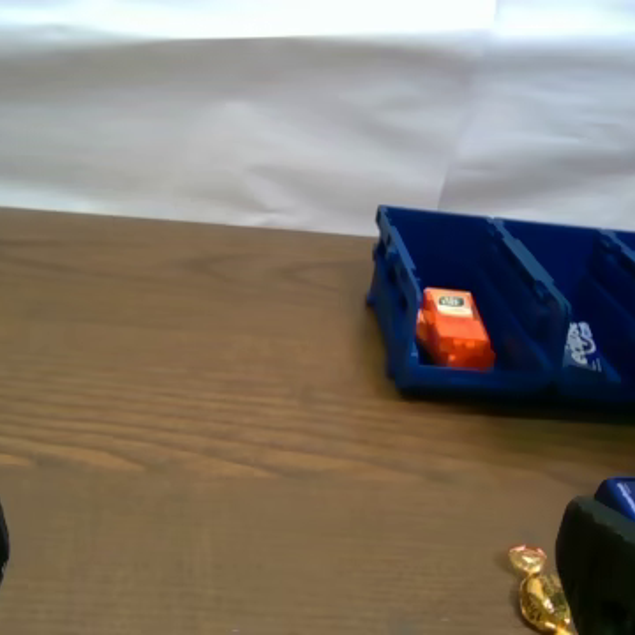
What is the separation between the fingertips and the gold-wrapped candy at (547, 602)?
[1] 0.13 m
[2] 0.42 m
[3] 0.07 m
[4] 0.23 m
Answer: [4] 0.23 m
What lateral correction lines the TCP up with the orange candy at (452, 336)?
[1] 0.11 m left
[2] 0.11 m right
Answer: [2] 0.11 m right
How much further along its pointing direction must the tool tip go to reach the level of the orange candy at (452, 336)?
[1] 0.43 m
[2] 0.66 m
[3] 1.01 m
[4] 0.28 m
Answer: [4] 0.28 m
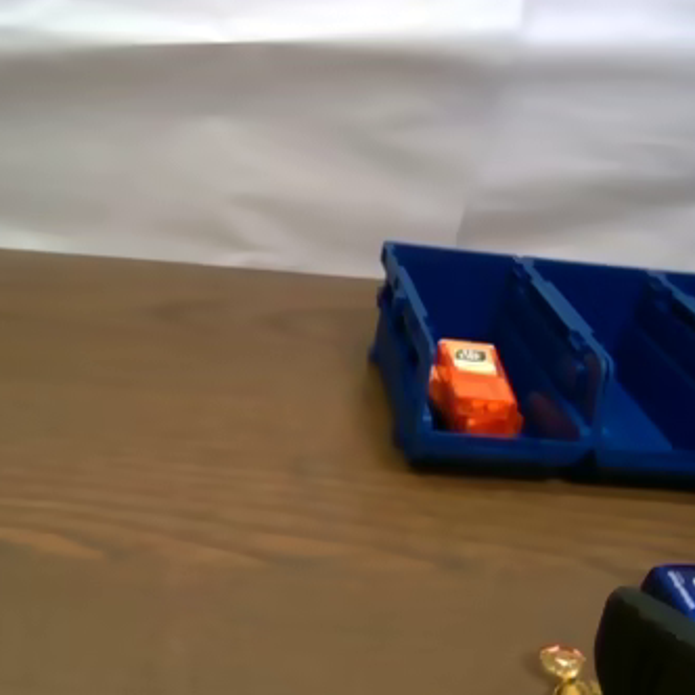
What is the separation between the fingertips and the blue tray at (691, 377)?
[1] 0.28 m
[2] 0.67 m
[3] 0.18 m
[4] 0.43 m
Answer: [4] 0.43 m
What lateral correction lines the TCP up with the orange box at (472, 396)?
[1] 0.11 m right
[2] 0.11 m left
Answer: [1] 0.11 m right
How much further along its pointing direction must the tool tip go to reach the level of the orange box at (472, 396)?
[1] 0.28 m
[2] 0.15 m
Answer: [1] 0.28 m
